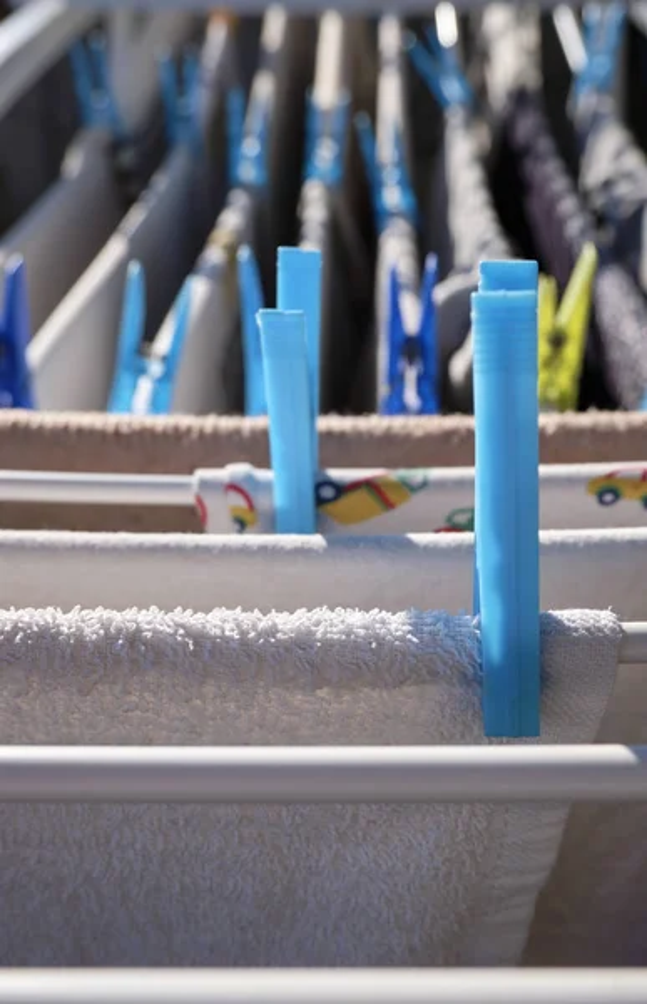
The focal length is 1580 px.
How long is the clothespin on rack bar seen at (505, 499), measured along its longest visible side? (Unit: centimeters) 8.1
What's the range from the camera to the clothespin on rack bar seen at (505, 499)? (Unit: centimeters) 27.1
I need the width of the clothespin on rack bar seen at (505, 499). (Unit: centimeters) 1.0
